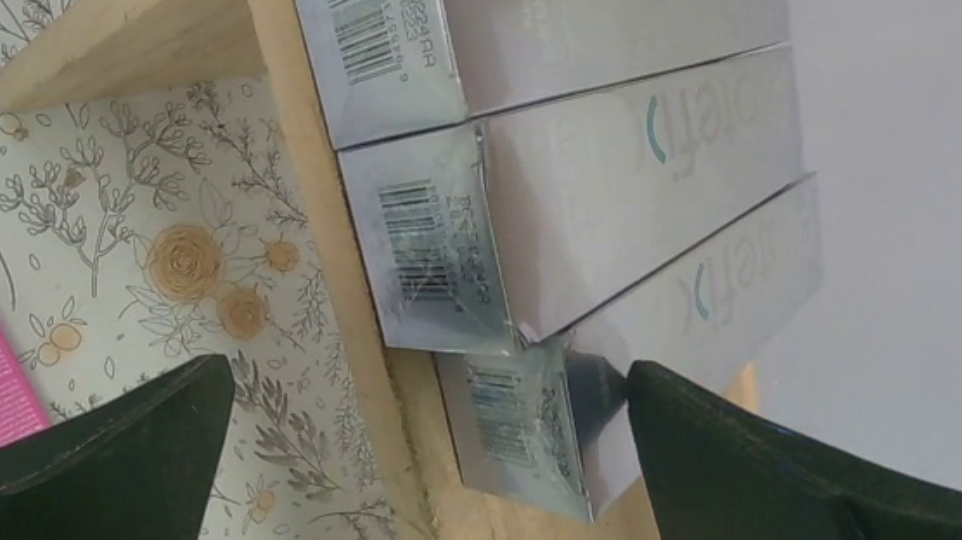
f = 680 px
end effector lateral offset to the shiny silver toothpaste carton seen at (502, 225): Right: 1.4 cm.
